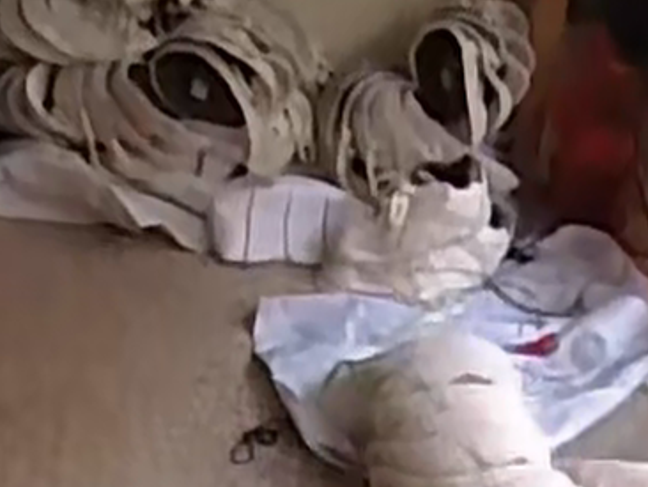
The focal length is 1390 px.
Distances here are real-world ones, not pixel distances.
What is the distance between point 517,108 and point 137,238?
1.841ft

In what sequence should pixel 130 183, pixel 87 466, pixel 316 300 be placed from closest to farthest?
pixel 87 466, pixel 316 300, pixel 130 183

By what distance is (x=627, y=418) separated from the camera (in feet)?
5.03

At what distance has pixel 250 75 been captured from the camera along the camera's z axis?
189.1cm

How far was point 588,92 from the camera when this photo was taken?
1.91 metres

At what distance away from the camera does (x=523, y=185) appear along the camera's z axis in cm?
198.1

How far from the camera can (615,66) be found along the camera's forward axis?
1.88 m

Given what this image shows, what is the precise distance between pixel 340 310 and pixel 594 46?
53.7 cm

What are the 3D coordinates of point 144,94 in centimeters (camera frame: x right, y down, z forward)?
(-24.7, -20.5, 190.8)

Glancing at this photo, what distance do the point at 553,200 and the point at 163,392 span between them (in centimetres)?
69.4

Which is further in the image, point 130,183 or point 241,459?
point 130,183

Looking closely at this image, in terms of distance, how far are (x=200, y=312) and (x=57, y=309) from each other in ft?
0.58

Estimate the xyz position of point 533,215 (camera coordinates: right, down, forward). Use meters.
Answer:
(0.291, -0.038, 1.984)

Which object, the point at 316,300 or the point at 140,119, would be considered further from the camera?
the point at 140,119

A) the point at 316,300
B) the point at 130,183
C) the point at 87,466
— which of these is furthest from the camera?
the point at 130,183

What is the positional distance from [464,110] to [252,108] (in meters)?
0.28

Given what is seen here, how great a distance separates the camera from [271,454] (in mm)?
1420

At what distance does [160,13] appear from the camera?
191.2 centimetres

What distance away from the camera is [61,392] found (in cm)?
152.3

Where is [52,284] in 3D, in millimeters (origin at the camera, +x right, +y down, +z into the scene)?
(-342, 51, 1728)

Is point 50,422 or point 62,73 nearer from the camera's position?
point 50,422

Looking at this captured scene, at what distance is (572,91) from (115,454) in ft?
2.79

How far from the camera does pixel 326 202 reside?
6.030 feet
